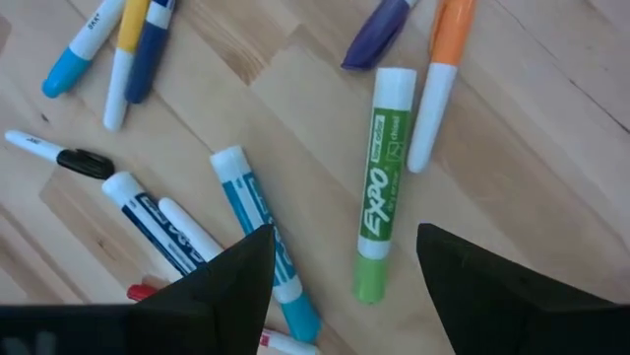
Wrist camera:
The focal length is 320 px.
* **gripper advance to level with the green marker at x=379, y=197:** 4.3 cm
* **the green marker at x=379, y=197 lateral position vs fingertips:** 1.9 cm to the right
